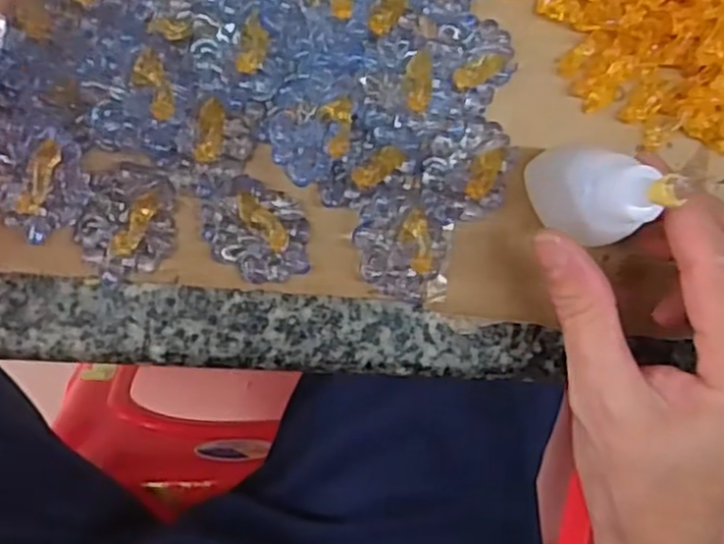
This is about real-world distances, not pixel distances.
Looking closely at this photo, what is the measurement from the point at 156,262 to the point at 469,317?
0.365 ft

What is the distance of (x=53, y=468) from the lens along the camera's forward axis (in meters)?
0.41

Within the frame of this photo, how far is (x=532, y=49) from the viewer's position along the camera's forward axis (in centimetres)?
25.9

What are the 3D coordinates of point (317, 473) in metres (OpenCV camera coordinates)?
(-0.024, 0.114, 0.423)

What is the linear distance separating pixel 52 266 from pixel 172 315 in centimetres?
4.1

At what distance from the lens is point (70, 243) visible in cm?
24.6

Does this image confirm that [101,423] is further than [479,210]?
Yes

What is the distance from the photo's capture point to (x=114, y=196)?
24.4 cm

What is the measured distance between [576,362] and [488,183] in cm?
6.9

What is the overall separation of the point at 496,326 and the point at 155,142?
0.445 feet

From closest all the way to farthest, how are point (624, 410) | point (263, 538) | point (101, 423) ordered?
point (624, 410)
point (263, 538)
point (101, 423)

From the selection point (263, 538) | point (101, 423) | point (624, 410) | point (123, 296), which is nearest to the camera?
point (624, 410)

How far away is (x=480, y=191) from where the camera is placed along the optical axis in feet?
0.84

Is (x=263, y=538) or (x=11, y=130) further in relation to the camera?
(x=263, y=538)

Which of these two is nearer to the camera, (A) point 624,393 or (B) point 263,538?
(A) point 624,393

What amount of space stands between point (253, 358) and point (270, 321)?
15 mm

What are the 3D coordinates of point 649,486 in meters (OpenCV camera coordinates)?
(0.089, 0.066, 0.223)

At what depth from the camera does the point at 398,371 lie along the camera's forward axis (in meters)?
0.27

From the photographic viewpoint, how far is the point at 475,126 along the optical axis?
0.829 ft

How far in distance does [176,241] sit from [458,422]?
0.19m

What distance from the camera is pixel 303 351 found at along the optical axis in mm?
264

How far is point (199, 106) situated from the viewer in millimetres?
239

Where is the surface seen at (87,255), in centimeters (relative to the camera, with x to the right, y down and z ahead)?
(-8.9, -0.6, 24.8)
